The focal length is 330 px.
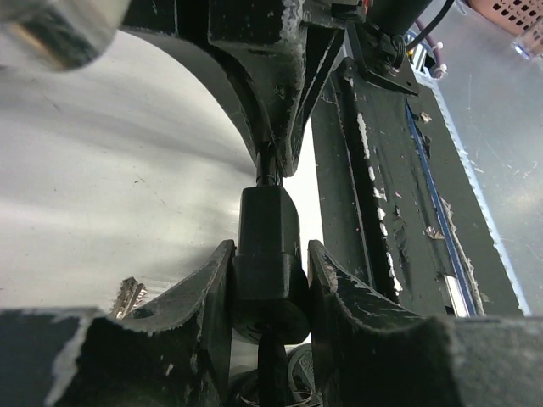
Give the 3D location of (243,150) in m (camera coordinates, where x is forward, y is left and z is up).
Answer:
(0.198, 0.020, 0.031)

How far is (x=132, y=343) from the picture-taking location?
3.3cm

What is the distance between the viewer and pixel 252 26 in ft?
0.247

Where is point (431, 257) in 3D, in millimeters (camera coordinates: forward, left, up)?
(222, -104, -37)

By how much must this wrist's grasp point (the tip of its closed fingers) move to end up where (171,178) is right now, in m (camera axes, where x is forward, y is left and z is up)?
(0.018, 0.051, 0.032)

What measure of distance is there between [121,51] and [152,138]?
6.5 centimetres

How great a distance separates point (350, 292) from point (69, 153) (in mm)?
139

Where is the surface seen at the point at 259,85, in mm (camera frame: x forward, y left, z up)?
(114, 6, 41)

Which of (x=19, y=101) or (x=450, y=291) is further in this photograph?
(x=450, y=291)

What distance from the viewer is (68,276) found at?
4.96 inches

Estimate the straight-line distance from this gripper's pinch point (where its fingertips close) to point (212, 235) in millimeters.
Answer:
32

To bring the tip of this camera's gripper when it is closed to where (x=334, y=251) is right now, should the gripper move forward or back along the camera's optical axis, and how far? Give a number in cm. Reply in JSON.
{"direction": "forward", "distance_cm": 6.1}

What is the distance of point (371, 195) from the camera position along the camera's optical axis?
23.2 cm

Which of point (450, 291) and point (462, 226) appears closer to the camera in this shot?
point (450, 291)

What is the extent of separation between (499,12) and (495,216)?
55.7 centimetres

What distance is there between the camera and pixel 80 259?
5.15 inches

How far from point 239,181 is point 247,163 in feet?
0.047

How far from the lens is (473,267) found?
0.763ft

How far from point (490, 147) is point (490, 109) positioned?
87 mm

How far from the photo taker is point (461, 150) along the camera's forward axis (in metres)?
0.315

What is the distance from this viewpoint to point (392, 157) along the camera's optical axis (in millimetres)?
261

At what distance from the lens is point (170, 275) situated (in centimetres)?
14.3

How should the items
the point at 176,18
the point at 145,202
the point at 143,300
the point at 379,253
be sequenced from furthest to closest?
the point at 379,253
the point at 145,202
the point at 143,300
the point at 176,18

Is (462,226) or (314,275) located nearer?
(314,275)

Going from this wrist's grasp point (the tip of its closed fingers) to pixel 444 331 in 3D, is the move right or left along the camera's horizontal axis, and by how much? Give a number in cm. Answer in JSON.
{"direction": "right", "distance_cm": 1.9}

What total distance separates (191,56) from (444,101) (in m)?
0.333

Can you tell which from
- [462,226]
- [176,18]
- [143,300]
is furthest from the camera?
[462,226]
